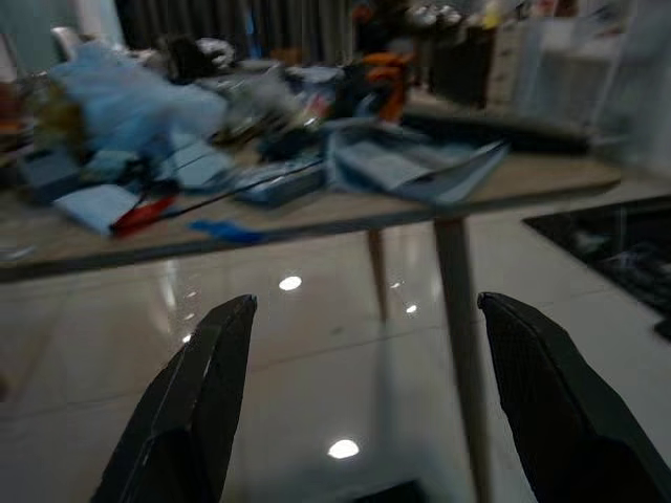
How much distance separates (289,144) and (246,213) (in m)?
0.132

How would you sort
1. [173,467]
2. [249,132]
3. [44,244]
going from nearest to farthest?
1. [173,467]
2. [44,244]
3. [249,132]

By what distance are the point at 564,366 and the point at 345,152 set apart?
388 millimetres

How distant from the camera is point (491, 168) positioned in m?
0.452

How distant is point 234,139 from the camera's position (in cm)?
53.6

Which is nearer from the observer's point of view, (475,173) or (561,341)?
(561,341)

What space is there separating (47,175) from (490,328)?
1.498 feet

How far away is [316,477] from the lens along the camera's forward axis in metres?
0.860

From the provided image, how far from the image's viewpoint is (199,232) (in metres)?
0.359

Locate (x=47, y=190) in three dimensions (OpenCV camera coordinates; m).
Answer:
(-0.274, -0.052, 0.405)

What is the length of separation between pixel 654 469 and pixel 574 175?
1.447ft

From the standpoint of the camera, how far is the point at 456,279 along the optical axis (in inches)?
22.02

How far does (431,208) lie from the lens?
15.69 inches

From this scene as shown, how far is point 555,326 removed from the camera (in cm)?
9.2

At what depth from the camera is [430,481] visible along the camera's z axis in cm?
83.8

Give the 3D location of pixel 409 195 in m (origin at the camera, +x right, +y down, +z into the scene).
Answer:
(0.070, -0.046, 0.400)

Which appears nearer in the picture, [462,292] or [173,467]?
[173,467]

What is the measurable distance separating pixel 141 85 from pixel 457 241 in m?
0.415

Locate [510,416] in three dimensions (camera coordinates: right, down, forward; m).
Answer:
(0.036, 0.035, 0.087)

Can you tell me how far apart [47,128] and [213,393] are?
1.709 ft

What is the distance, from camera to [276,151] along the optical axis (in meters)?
0.475

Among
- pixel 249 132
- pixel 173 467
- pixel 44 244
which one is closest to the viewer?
pixel 173 467
